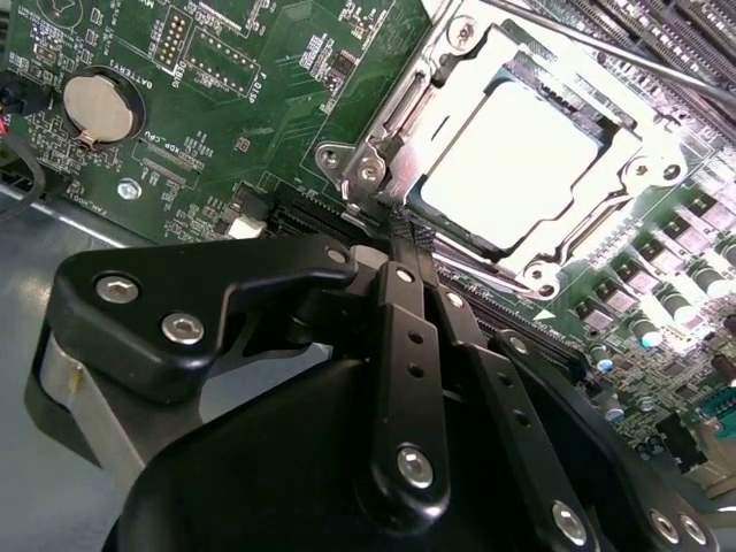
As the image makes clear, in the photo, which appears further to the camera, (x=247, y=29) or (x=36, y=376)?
(x=247, y=29)

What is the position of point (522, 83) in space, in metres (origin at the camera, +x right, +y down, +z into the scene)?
(0.043, -0.053, 0.126)

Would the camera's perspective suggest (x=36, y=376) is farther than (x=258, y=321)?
No

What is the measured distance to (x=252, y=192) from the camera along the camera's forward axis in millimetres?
136

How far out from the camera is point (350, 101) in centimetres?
13.6

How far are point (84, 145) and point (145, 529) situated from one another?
0.418 ft

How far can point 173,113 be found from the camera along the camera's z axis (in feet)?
0.459

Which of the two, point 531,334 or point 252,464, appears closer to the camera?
point 252,464

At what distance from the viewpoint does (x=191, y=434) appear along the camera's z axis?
0.064 meters

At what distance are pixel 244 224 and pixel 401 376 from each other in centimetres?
8.2

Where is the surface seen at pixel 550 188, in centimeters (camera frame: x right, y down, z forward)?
(5.7, -2.7, 14.2)

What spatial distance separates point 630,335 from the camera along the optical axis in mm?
183

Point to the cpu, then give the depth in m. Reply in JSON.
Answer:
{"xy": [512, 161], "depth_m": 0.136}

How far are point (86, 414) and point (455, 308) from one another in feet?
0.277

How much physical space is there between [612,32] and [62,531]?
1.093 feet

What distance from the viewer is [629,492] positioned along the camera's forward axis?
0.078m

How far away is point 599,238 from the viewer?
0.512 feet

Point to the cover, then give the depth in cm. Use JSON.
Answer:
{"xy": [460, 52], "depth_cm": 12.3}

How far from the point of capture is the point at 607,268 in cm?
16.6
